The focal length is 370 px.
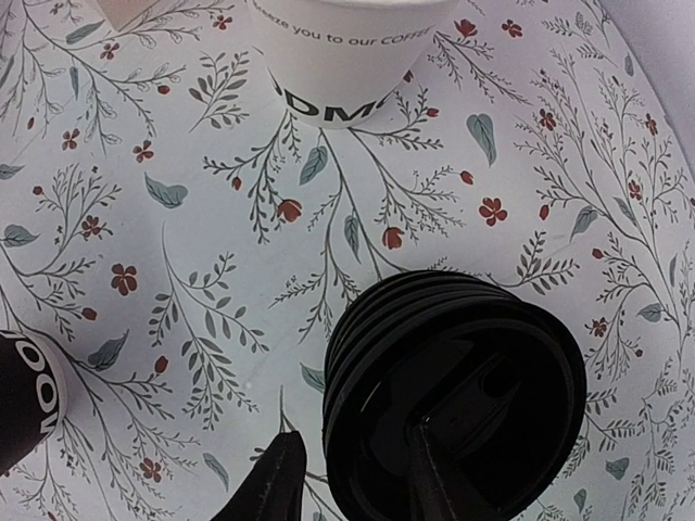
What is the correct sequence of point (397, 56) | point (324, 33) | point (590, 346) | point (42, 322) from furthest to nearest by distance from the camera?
point (590, 346), point (42, 322), point (397, 56), point (324, 33)

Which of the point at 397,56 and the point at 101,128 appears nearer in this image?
the point at 397,56

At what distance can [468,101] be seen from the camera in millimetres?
198

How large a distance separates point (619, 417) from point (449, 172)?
209mm

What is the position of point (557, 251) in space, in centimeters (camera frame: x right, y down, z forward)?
(12.4, -0.4, 19.7)

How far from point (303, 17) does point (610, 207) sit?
226 millimetres

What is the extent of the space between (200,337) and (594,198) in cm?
25.0

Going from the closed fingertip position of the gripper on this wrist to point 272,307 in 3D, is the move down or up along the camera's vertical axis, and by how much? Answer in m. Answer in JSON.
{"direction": "up", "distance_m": 0.028}

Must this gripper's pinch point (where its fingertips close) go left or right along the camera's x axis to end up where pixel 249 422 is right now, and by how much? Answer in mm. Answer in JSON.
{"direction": "left", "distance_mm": 51}

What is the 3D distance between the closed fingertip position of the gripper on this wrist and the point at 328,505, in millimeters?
110

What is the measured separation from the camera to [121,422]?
0.158 meters

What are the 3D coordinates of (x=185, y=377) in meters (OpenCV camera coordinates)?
(-0.082, 0.059, 0.166)

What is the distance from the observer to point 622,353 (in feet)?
0.653

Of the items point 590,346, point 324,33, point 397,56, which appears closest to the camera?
point 324,33

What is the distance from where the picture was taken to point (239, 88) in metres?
0.182

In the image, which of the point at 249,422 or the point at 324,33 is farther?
the point at 249,422

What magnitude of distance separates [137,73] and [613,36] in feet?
1.223

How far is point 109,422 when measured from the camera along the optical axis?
157mm

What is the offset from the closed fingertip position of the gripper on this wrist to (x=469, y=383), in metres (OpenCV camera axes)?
(0.038, -0.011, 0.019)

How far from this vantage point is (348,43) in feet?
0.329

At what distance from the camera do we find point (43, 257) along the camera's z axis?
15.9 cm

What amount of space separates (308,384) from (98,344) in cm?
11.4

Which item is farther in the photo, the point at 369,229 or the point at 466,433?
the point at 369,229

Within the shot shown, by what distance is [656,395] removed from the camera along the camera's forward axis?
0.202 m

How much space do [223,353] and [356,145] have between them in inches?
4.90

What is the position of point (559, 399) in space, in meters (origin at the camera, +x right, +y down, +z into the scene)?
(0.071, 0.048, 0.105)

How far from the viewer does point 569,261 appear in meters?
0.198
